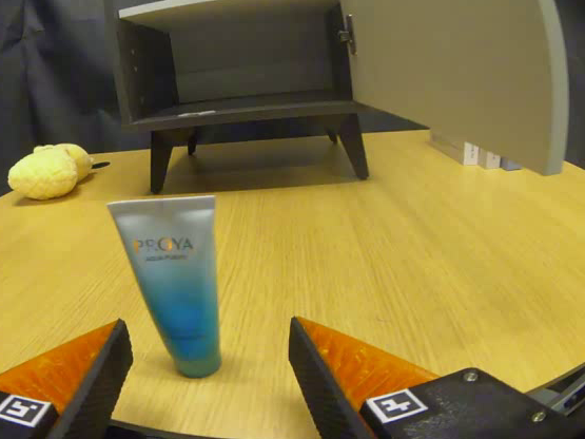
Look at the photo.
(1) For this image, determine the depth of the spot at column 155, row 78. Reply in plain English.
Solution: I'd estimate 52.5 centimeters.
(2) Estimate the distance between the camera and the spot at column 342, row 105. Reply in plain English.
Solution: Around 43.8 centimeters.
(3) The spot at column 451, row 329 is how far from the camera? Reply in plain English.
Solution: Close to 20.7 centimeters.
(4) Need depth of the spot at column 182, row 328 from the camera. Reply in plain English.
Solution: About 15.6 centimeters from the camera.
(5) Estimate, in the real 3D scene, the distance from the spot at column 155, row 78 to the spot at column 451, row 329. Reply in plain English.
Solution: About 59.8 centimeters.
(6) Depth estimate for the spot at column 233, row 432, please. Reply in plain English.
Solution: 14.5 centimeters or so.
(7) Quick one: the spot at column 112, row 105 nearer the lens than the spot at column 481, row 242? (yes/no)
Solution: no
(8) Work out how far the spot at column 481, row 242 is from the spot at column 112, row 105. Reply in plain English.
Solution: My estimate is 104.7 centimeters.
